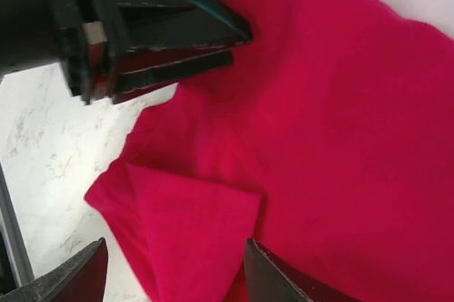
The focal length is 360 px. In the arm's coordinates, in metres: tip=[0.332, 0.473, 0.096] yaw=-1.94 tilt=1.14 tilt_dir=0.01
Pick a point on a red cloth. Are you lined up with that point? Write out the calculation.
Red cloth: at (323, 148)
Going straight down, the gripper lands at: (242, 249)
Offset right in the image ~ 0.043 m
Offset up in the image ~ 0.050 m
Image right, in the arm's axes = (cos(yaw), sin(yaw)) = (cos(-1.94), sin(-1.94)) = (-0.361, -0.933)
Image up, in the arm's axes = (-sin(yaw), cos(yaw)) = (0.933, -0.361)
Move = offset right * image right + offset up * image up = 0.043 * (-0.361, -0.933) + 0.050 * (0.933, -0.361) = (0.031, -0.058) m
New position = tip + move = (0.332, 0.473) + (0.031, -0.058) = (0.363, 0.415) m
Distance to move = sqrt(0.031**2 + (-0.058)**2) = 0.066 m
Lined up (within 0.02 m)? 0.066 >= 0.02, so no
